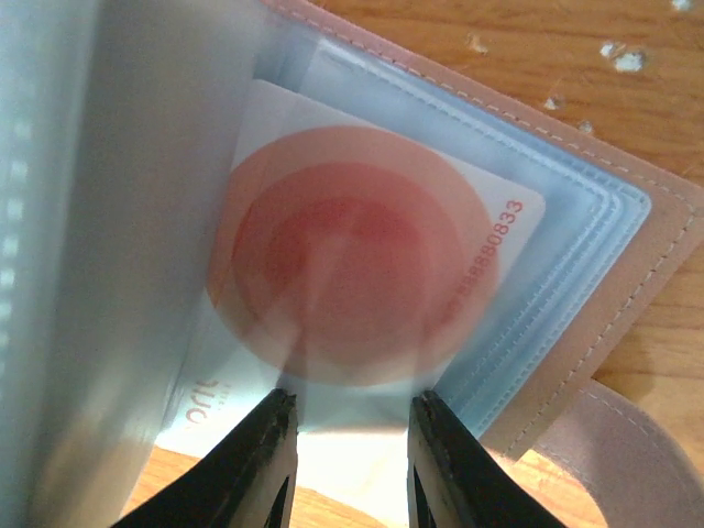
By my estimate, the surface at <646, 440> is 0.082 m from the camera.
By my estimate, the surface at <188, 206> is 0.085 m from the camera.
By my estimate, the surface at <683, 79> is 0.070 m from the camera.
By my estimate, the surface at <168, 141> is 0.080 m from the camera.
